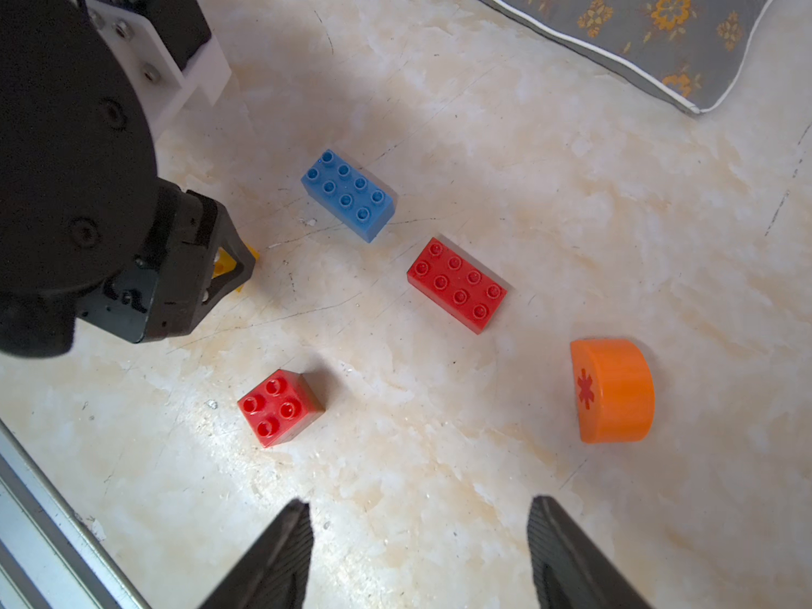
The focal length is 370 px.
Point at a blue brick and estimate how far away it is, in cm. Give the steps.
Position in the image: (355, 200)
Edges: (313, 165), (385, 224)
Span in the image = √((385 - 313)² + (224 - 165)²) = 93 px
Real span ≈ 6.6 cm
Distance = focal length · real span / span in the image = 370 · 6.6 / 93 = 26.3 cm
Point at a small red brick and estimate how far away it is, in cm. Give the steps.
Position in the image: (461, 289)
Edges: (419, 257), (494, 314)
Span in the image = √((494 - 419)² + (314 - 257)²) = 94 px
Real span ≈ 6.4 cm
Distance = focal length · real span / span in the image = 370 · 6.4 / 94 = 25.2 cm
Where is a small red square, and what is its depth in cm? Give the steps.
Position in the image: (279, 407)
Edges: (263, 382), (297, 433)
Span in the image = √((297 - 263)² + (433 - 382)²) = 61 px
Real span ≈ 3.5 cm
Distance = focal length · real span / span in the image = 370 · 3.5 / 61 = 21.2 cm
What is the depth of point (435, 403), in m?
0.257
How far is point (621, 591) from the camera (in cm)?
6.6
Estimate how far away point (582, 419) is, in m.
0.244
